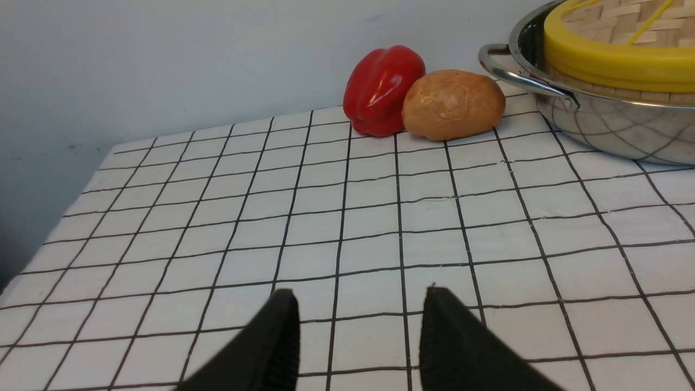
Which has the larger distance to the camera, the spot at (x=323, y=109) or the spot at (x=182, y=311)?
spot at (x=323, y=109)

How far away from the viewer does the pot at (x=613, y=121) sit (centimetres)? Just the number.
35.5

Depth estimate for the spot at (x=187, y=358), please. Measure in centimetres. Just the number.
30.9

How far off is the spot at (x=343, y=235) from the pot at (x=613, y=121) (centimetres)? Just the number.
21.4

